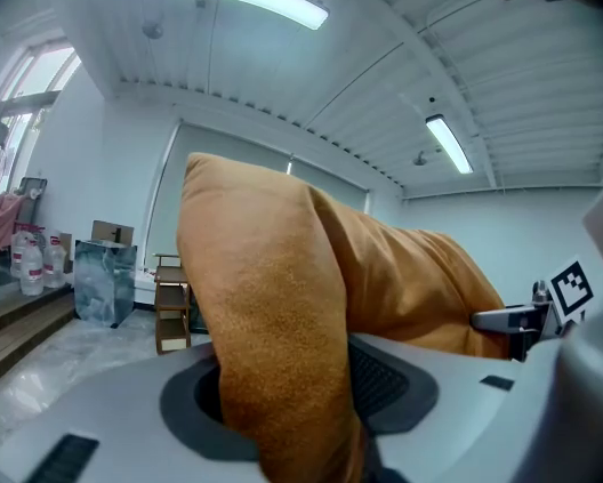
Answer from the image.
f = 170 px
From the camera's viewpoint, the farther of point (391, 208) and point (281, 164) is point (391, 208).
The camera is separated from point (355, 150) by 2.67 m.
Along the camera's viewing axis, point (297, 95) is 1.73 m out.
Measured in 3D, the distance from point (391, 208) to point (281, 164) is 2.46 m.
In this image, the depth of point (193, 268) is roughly 0.08 m.
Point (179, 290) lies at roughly 1.50 m from the camera.
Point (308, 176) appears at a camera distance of 2.79 m.
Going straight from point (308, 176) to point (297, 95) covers 1.27 m.
